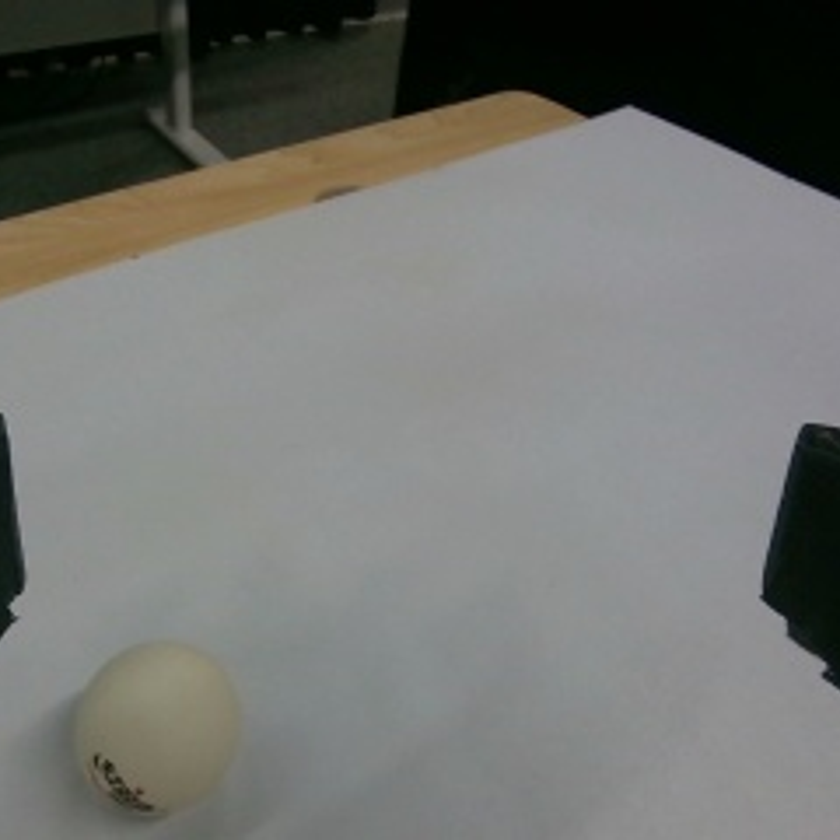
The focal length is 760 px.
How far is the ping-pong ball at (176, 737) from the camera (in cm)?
17.9
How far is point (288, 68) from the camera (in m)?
2.220
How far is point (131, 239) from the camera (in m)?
0.414
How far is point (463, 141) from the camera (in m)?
0.535
